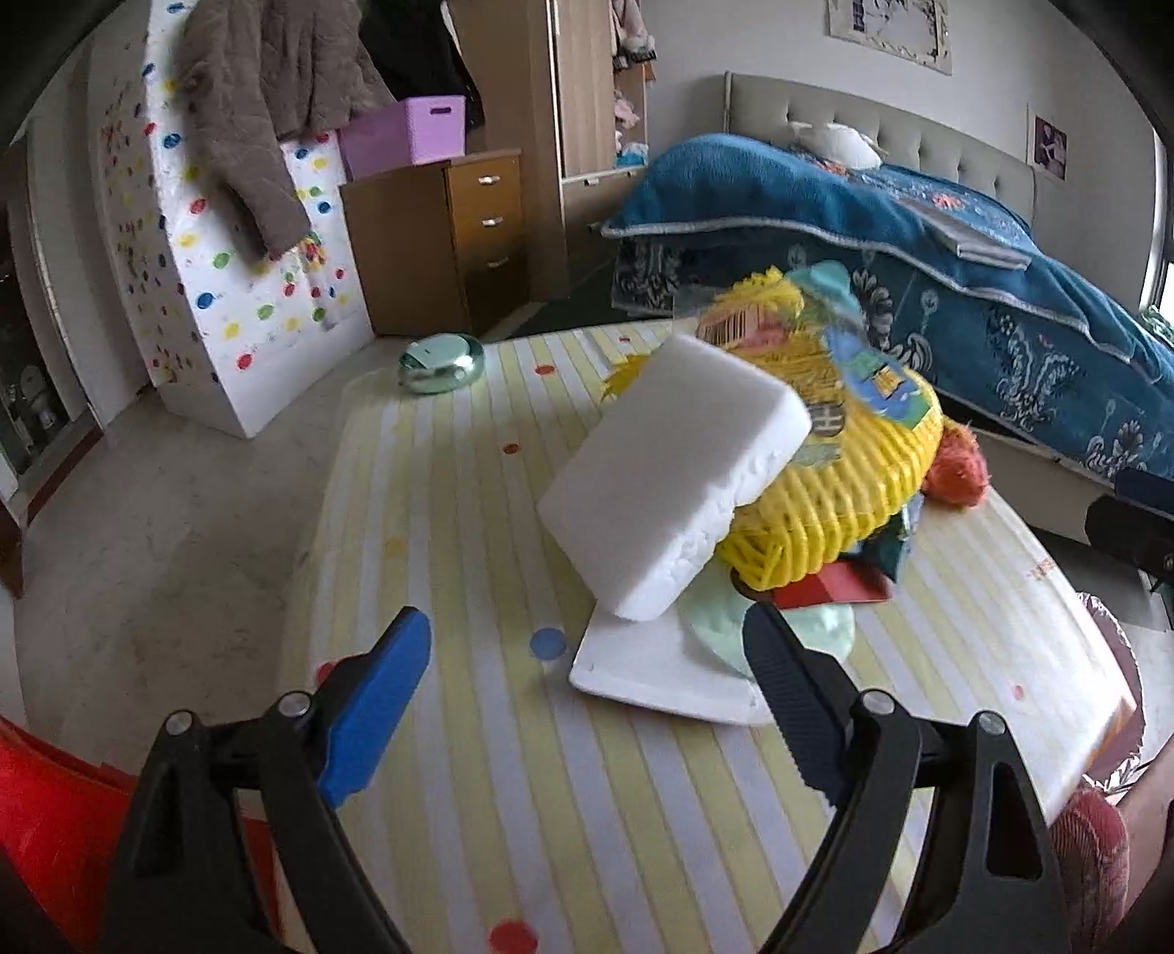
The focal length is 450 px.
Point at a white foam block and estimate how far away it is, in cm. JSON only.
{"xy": [690, 445], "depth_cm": 15.5}
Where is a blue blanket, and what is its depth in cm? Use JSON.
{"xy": [711, 183], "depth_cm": 39.6}
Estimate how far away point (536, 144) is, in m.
1.134
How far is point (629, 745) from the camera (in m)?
0.141
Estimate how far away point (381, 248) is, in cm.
116.9
